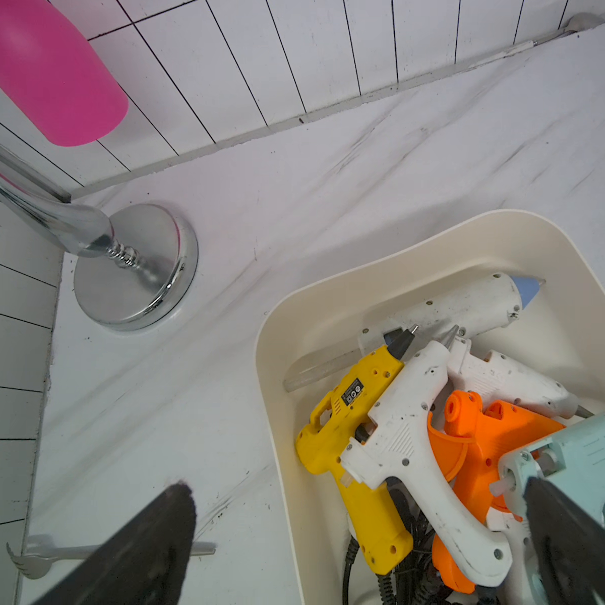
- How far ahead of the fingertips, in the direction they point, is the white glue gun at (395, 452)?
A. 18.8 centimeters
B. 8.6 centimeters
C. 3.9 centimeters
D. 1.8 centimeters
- B.
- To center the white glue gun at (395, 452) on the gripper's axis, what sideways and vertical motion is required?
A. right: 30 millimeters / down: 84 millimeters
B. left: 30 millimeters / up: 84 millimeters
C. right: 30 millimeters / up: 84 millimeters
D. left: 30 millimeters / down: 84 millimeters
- A.
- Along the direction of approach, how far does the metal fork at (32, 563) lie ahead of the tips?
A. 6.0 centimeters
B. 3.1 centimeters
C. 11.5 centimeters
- C.
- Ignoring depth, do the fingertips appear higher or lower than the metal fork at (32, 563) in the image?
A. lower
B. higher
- B.
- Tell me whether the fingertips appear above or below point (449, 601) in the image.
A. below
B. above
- B.
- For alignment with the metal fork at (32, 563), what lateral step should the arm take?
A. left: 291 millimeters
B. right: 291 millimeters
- A.
